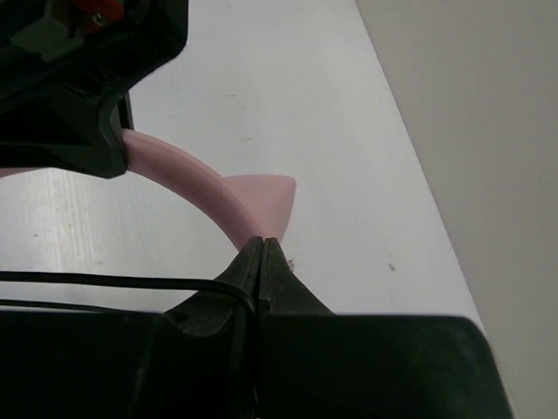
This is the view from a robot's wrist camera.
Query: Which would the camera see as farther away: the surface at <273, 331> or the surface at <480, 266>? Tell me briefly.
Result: The surface at <480, 266>, it's more distant.
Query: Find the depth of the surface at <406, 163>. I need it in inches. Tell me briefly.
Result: Roughly 25.0 in.
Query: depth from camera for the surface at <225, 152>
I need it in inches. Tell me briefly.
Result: It's roughly 18.6 in from the lens.
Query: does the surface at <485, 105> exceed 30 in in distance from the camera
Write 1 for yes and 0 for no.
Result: 0
